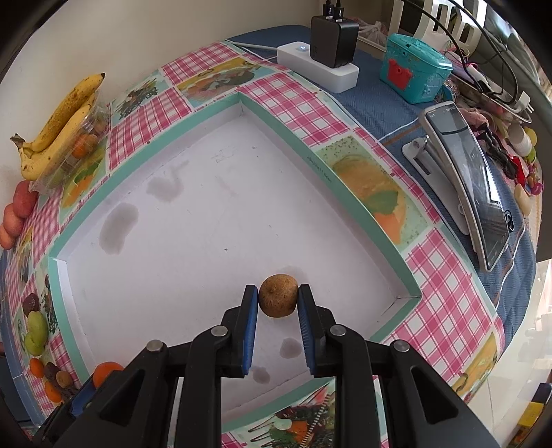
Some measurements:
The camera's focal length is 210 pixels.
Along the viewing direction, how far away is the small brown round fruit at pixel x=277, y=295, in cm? 11.6 centimeters.
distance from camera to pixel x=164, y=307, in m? 0.147 meters.
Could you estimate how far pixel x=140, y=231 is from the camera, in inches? 6.6 inches.
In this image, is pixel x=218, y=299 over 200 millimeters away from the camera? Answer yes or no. No.
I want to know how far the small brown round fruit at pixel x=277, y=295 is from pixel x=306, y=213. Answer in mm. 71 millimeters.
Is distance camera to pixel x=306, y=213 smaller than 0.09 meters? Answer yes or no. No.
